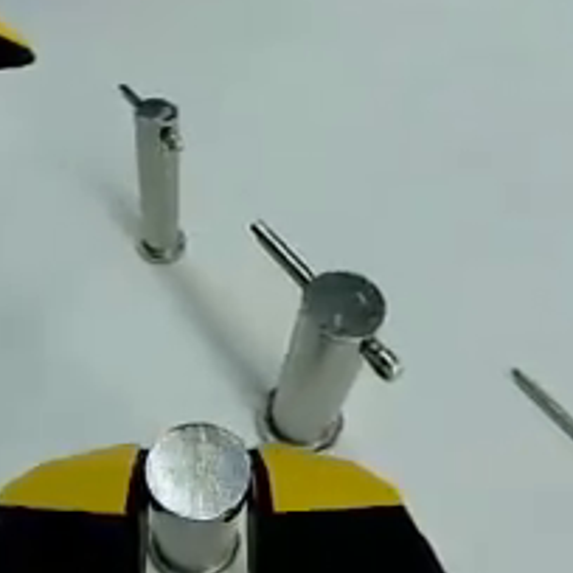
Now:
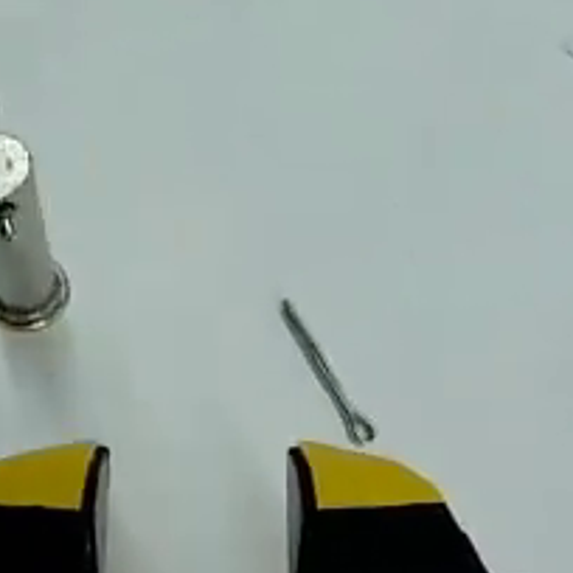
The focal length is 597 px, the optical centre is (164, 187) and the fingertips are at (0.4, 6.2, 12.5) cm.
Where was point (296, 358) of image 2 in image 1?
[531, 410]
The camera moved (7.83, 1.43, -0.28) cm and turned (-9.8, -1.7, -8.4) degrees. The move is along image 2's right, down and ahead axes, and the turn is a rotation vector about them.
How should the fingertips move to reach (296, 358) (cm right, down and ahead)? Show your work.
Match in image 1: (531, 410)
Lens distortion: too large to triangulate
Depth: about 17.4 cm
Right of the camera: about 4.0 cm
Down from the camera: about 5.2 cm
Offset = (right, down, depth) - fingertips = (4.0, 5.2, 17.4) - (0.4, 6.2, 12.5) = (3.6, -1.0, 4.9) cm
Would closing now pinch that exact spot? no
